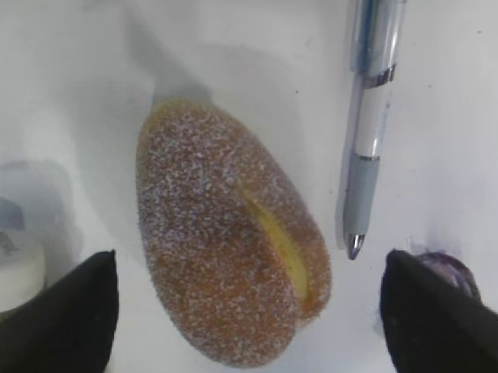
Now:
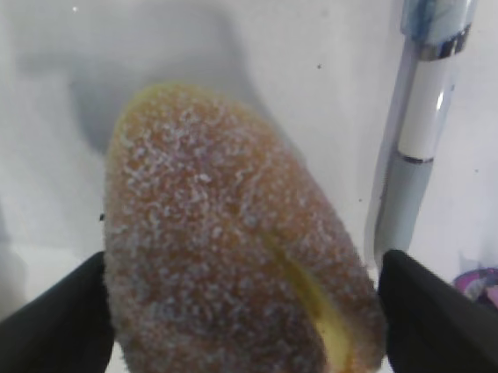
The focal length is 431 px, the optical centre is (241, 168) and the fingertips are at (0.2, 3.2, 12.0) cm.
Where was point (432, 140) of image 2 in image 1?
[377, 144]
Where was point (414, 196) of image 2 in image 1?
[368, 186]
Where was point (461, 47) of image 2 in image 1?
[392, 79]
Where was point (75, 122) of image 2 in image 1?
[128, 128]
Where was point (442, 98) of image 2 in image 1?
[381, 114]
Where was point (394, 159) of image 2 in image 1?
[353, 160]
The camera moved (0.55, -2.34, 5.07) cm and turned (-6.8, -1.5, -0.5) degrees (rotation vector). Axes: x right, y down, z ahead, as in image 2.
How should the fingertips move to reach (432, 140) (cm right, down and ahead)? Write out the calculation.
Match in image 1: (377, 144)
Lens distortion: small
Without the rotation = (377, 144) rotated by (6.8, 1.5, 0.5) degrees = (392, 93)
Parallax in y = 93 - 140 = -47 px
Pixels from centre = 93 - 168 = -75 px
Depth = (focal length * move down - pixels from centre * move ahead) / parallax = (431 * (-2.34) - (-75) * 5.07) / (-47) = (-1008.54 - (-380.25)) / (-47) = -628.29 / (-47) = 13.4 cm
Right of the camera = (x - centre x) * depth / focal length = (432 - 241) * 13.4 / 431 = 5.9 cm
Down from the camera = (y - centre y) * depth / focal length = (140 - 168) * 13.4 / 431 = -0.9 cm
Offset = (right, down, depth) - fingertips = (5.9, -0.9, 13.4) - (0.2, 3.2, 12.0) = (5.7, -4.1, 1.4) cm
Would the fingertips close on that exact spot? no
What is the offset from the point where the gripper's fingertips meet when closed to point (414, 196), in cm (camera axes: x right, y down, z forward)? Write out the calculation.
Match in image 1: (368, 186)
Lens distortion: small
Without the rotation = (368, 186) rotated by (6.8, 1.5, 0.5) degrees = (381, 136)
Parallax in y = 136 - 196 = -60 px
Pixels from centre = 136 - 168 = -32 px
Depth = (focal length * move down - pixels from centre * move ahead) / parallax = (431 * (-2.34) - (-32) * 5.07) / (-60) = (-1008.54 - (-162.24)) / (-60) = -846.3 / (-60) = 14.1 cm
Right of the camera = (x - centre x) * depth / focal length = (414 - 241) * 14.1 / 431 = 5.7 cm
Down from the camera = (y - centre y) * depth / focal length = (196 - 168) * 14.1 / 431 = 0.9 cm
Offset = (right, down, depth) - fingertips = (5.7, 0.9, 14.1) - (0.2, 3.2, 12.0) = (5.5, -2.3, 2.1) cm
Would the fingertips close on that exact spot? no
